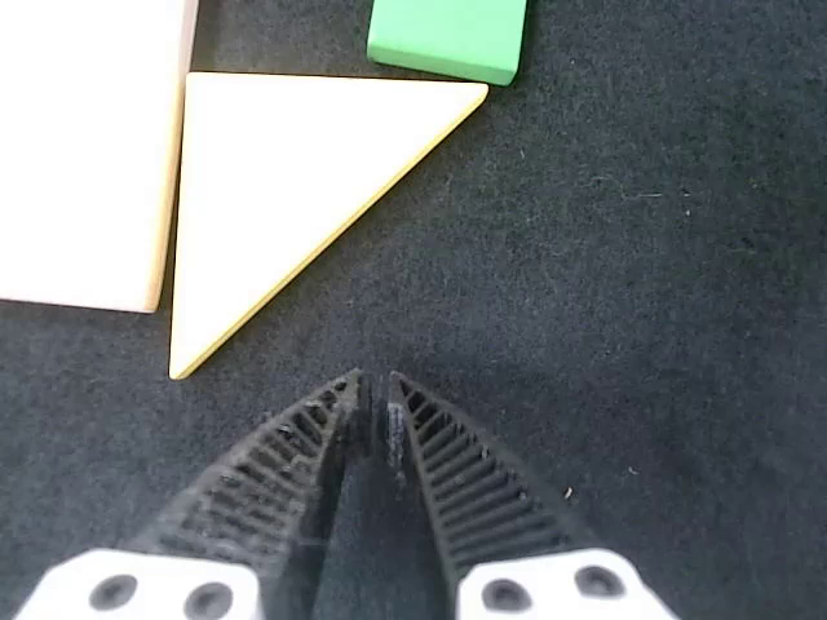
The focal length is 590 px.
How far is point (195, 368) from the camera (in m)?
0.13
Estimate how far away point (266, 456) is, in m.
0.10
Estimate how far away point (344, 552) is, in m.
0.13
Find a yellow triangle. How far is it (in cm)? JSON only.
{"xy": [278, 181], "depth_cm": 12.6}
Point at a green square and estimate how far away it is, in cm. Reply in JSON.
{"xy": [446, 31], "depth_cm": 13.4}
